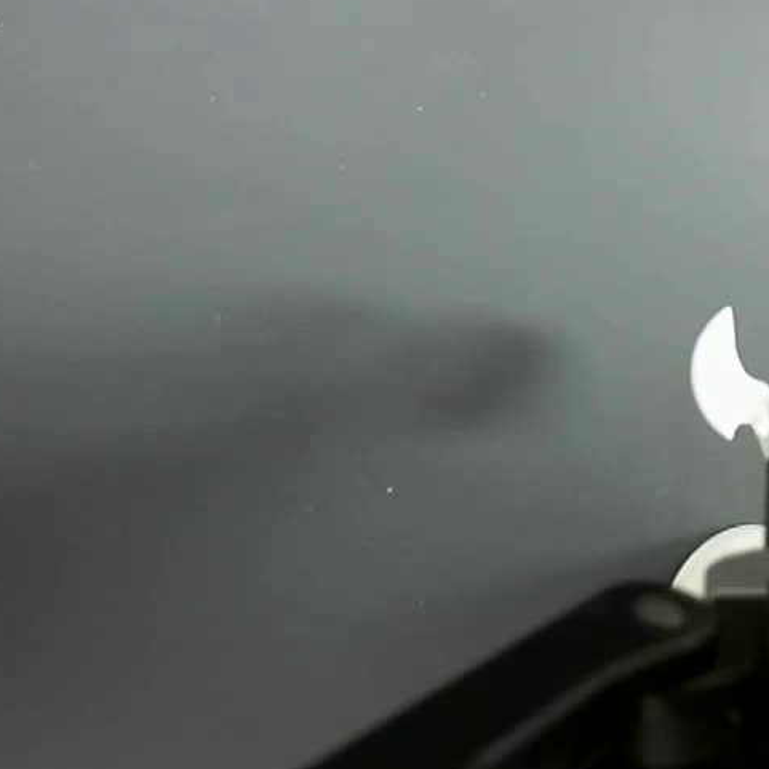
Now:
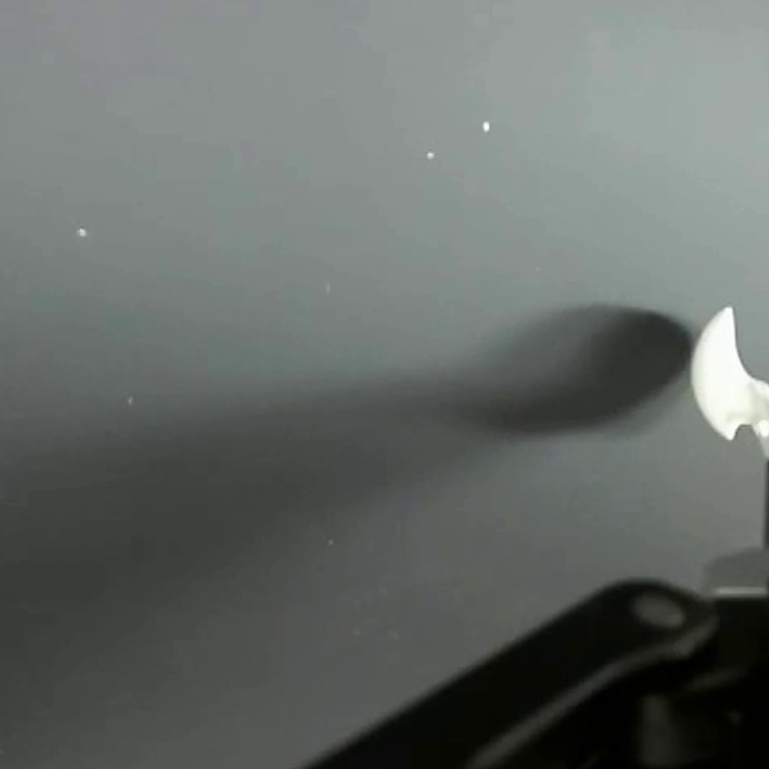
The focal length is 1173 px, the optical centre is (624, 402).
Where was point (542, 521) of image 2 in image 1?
[429, 338]
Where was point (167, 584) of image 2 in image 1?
[68, 326]
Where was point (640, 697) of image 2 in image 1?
on the gripper
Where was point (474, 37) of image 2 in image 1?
out of view
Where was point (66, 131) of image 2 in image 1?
out of view
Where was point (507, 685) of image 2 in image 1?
on the gripper
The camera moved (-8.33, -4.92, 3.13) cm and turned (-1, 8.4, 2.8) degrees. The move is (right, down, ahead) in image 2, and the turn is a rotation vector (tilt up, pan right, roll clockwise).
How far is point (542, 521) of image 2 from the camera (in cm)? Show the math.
In image 1: (429, 338)
Lens distortion: small
With the camera's turn undone = (429, 338) rotated by (1, -8.4, -2.8) degrees = (243, 329)
Parallax in x = 243 - 542 = -299 px
Pixels from centre = 243 - 624 = -381 px
Depth = (focal length × move right - pixels from centre × move ahead) / parallax = (1173 × (-8.33) - (-381) × 3.13) / (-299) = (-9771.09 - (-1192.53)) / (-299) = -8578.56 / (-299) = 28.7 cm
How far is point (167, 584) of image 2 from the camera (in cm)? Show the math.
In image 1: (68, 326)
Lens distortion: small
With the camera's turn undone = (68, 326) rotated by (1, -8.4, -2.8) degrees = (-165, 332)
Parallax in x = -165 - 167 = -332 px
Pixels from centre = -165 - 624 = -789 px
Depth = (focal length × move right - pixels from centre × move ahead) / parallax = (1173 × (-8.33) - (-789) × 3.13) / (-332) = (-9771.09 - (-2469.57)) / (-332) = -7301.52 / (-332) = 22.0 cm
